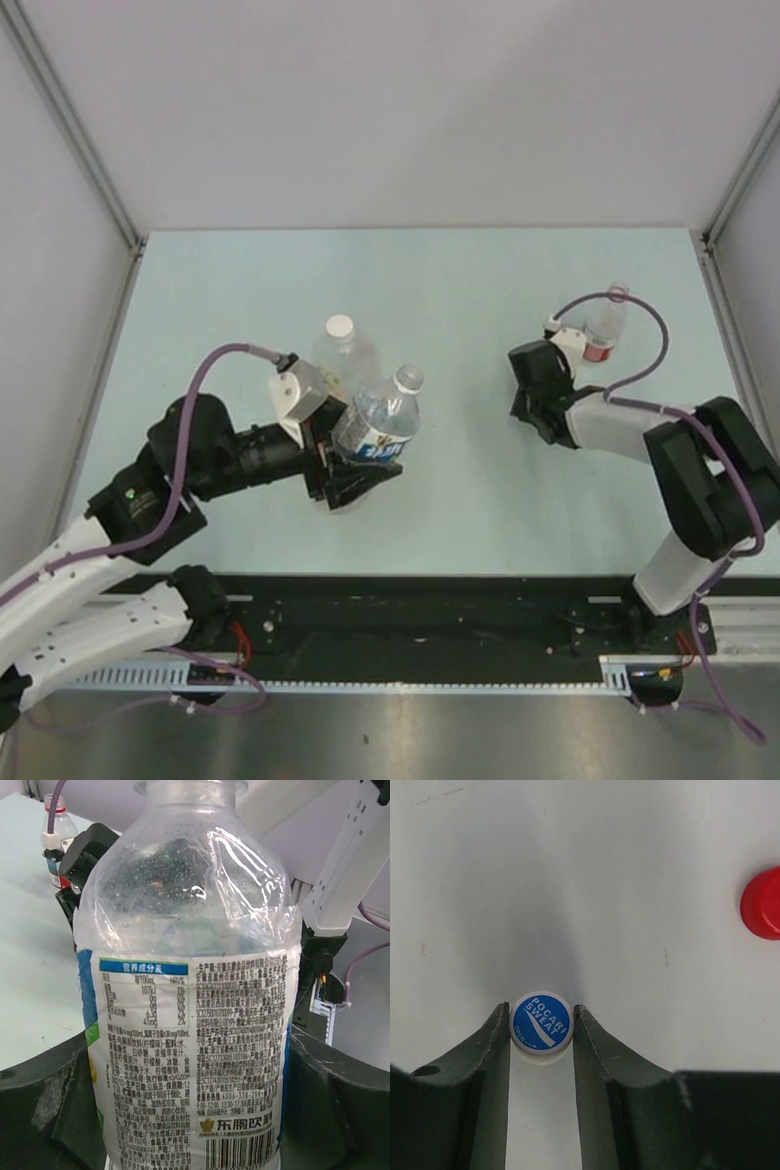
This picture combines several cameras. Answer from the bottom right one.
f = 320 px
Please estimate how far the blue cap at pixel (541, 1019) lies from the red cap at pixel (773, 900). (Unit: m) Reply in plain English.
Straight line: 0.108 metres.
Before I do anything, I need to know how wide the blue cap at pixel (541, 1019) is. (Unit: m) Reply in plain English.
Probably around 0.025 metres.
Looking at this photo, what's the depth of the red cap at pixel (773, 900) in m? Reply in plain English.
Depth: 0.131 metres.
